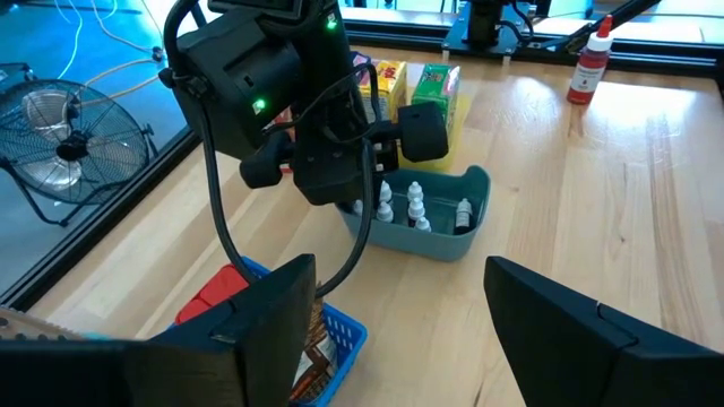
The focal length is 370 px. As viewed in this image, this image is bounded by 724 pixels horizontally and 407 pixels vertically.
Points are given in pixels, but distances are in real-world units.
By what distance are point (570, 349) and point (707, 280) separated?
40.6 cm

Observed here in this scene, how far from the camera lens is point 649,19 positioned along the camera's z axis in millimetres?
675

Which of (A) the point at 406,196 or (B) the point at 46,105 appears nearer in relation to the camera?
(A) the point at 406,196

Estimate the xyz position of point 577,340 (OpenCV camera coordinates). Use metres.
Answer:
(0.039, 0.024, 0.066)

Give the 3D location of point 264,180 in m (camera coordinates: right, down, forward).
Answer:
(-0.092, -0.024, 0.333)

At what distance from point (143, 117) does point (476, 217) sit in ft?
8.15

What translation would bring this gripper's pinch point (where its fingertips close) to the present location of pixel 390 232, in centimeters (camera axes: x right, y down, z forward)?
(1.6, 0.7, 26.3)

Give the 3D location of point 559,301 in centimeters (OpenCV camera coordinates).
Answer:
(4.0, 1.9, 7.4)

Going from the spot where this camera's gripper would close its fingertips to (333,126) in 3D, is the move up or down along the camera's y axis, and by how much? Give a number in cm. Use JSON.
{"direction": "up", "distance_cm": 8.2}

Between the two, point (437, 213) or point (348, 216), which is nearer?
point (348, 216)

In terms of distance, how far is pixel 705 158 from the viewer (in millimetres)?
448

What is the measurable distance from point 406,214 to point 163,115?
231.5 centimetres

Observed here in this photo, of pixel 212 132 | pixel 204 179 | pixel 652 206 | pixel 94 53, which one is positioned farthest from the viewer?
pixel 94 53

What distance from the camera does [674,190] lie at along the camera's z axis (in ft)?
1.38

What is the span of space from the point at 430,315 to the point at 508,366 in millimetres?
80

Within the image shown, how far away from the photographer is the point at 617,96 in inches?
21.39

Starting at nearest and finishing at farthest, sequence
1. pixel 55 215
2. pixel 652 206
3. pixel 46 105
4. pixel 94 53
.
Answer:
1. pixel 652 206
2. pixel 46 105
3. pixel 55 215
4. pixel 94 53

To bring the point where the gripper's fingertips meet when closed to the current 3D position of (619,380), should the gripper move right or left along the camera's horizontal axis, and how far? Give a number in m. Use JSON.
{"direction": "right", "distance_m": 0.030}

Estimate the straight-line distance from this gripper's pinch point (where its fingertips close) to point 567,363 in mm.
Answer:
51

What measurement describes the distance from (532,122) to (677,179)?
0.18 metres

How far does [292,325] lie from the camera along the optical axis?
0.08m

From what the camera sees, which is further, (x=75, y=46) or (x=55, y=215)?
(x=75, y=46)

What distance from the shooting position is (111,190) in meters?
1.69

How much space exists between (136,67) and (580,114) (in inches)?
123.40

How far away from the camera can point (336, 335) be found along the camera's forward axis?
0.32 m

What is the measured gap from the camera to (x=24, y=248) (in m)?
1.64

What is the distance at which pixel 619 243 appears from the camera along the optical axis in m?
0.38
